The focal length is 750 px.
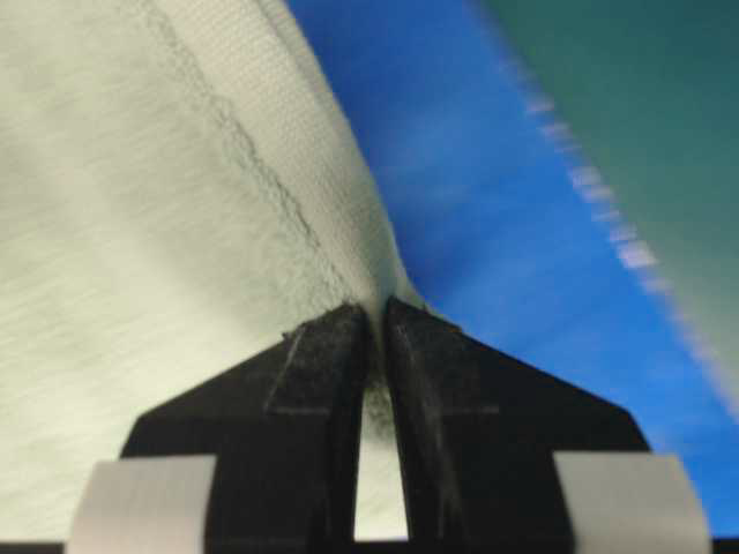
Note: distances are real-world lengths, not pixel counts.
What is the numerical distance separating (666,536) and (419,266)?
0.183 metres

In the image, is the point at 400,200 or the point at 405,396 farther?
the point at 400,200

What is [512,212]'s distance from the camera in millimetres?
256

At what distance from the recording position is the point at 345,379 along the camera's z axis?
0.339 feet

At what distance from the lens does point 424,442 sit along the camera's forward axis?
0.103m

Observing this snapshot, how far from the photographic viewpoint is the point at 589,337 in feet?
0.877

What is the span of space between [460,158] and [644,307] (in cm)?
8.7

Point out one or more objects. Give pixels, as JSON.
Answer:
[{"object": "hem", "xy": [312, 140]}]

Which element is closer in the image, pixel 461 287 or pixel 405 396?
pixel 405 396

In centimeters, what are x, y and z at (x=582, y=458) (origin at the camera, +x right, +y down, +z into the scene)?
(2.3, 1.8, 7.9)

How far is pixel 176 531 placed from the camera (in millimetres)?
77

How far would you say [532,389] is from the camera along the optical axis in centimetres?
9.7

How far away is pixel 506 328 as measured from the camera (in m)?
0.261

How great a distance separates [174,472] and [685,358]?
23.9 centimetres

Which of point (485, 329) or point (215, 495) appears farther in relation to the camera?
point (485, 329)

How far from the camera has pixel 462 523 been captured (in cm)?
8.0

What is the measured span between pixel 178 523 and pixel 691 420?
246 mm

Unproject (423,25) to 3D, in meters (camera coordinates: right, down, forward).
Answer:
(0.019, -0.084, 0.242)
